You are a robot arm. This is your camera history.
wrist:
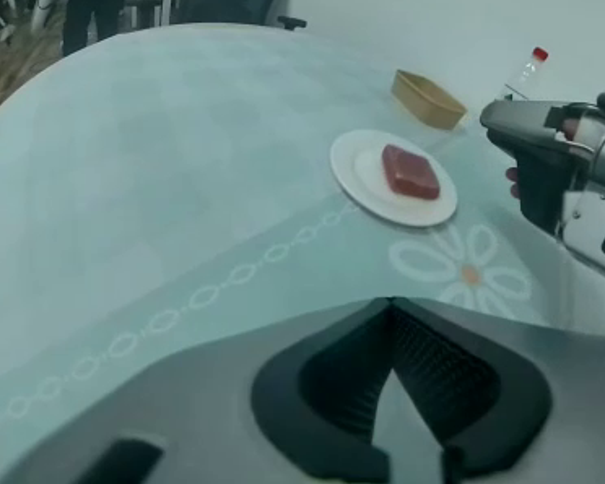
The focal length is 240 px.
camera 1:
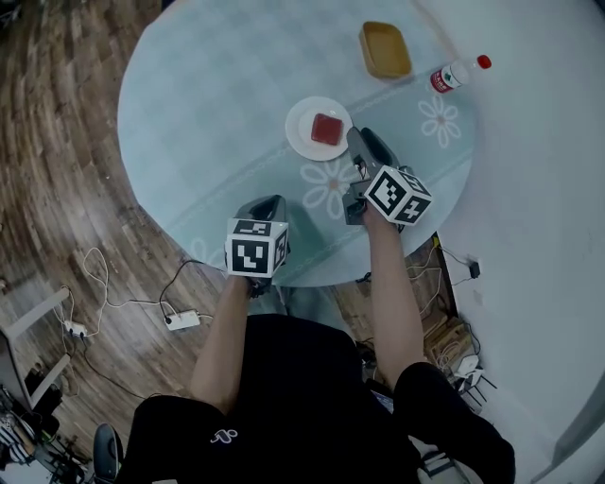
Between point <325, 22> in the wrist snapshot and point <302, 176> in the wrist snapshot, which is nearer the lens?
point <302, 176> in the wrist snapshot
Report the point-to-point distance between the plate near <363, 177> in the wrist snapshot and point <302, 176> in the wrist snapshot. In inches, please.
2.5
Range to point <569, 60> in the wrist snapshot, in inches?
10.1
